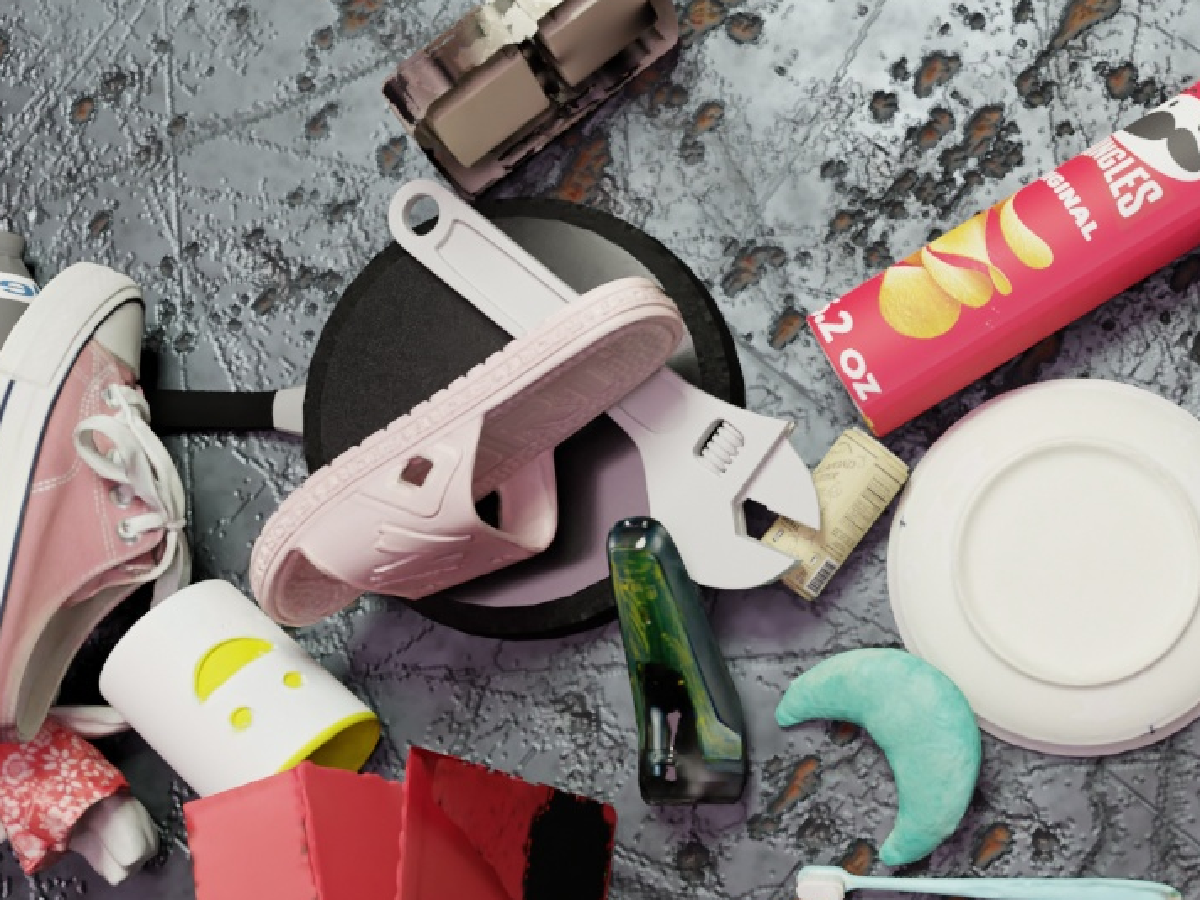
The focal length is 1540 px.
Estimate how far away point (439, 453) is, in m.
0.661
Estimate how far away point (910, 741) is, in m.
0.716
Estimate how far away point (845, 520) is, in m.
0.725
